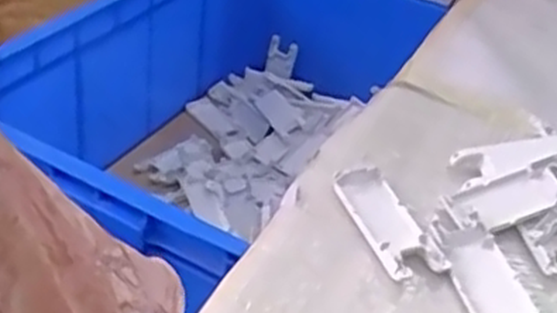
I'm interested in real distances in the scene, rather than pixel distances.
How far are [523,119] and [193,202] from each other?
0.297 metres

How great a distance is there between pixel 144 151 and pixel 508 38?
0.413 metres

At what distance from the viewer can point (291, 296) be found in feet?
1.688

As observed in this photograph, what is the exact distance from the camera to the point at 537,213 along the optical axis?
0.586m

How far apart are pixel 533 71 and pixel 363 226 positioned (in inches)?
12.88

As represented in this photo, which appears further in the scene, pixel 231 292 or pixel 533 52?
pixel 533 52

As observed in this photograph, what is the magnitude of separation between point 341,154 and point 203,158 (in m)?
0.107

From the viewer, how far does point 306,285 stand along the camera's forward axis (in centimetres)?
52.3

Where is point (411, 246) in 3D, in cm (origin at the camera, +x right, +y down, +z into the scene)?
(9.0, 6.1, 55.3)

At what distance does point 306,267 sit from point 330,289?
23mm

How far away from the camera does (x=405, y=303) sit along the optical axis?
51.8cm

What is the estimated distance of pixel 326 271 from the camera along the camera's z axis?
53.3 centimetres

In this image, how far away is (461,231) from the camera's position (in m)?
0.563

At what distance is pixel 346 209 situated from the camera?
1.915 ft

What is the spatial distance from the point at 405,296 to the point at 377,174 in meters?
0.118

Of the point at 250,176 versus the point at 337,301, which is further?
the point at 250,176

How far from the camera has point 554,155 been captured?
0.600 metres

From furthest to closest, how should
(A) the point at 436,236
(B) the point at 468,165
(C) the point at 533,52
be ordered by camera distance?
1. (C) the point at 533,52
2. (B) the point at 468,165
3. (A) the point at 436,236

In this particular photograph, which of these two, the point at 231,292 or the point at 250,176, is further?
the point at 250,176

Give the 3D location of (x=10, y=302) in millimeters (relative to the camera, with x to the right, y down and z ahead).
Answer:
(-75, 41, 225)

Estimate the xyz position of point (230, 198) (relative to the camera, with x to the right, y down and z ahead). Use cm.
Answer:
(-3.7, 3.2, 62.2)

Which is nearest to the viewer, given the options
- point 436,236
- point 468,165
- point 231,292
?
point 231,292

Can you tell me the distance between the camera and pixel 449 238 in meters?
0.558
